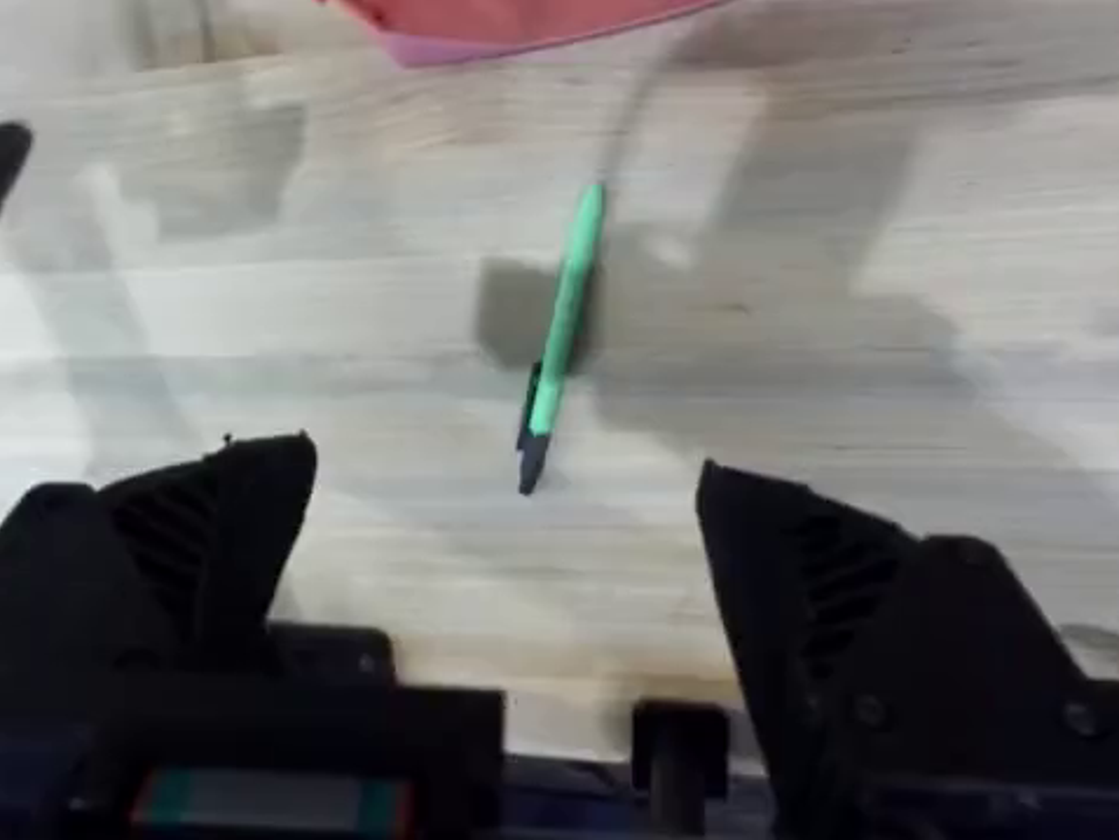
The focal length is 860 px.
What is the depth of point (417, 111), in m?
0.361
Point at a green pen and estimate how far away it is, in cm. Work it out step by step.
Location: (558, 333)
Edge pixels: (520, 490), (597, 184)
Apparent size = √((597 - 520)² + (490 - 184)²) = 316 px
True size ≈ 14.5 cm
Depth = focal length · true size / apparent size = 860 · 14.5 / 316 = 39.5 cm
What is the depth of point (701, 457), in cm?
38.8
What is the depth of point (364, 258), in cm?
39.0
